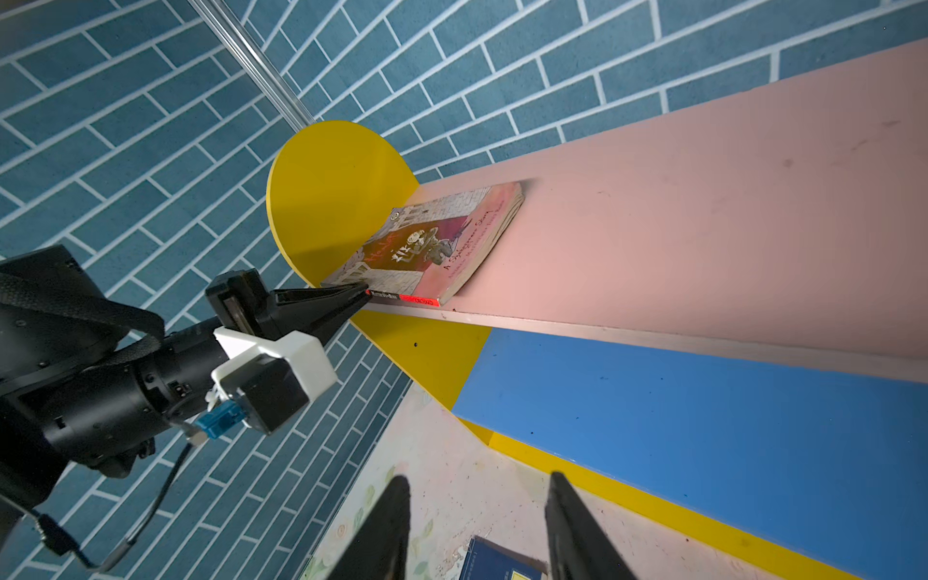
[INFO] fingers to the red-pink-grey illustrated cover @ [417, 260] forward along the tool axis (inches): 9
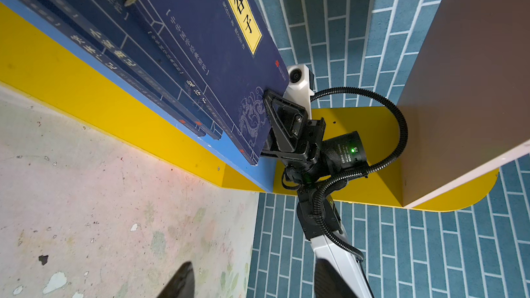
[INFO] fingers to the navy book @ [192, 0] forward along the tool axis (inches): 4
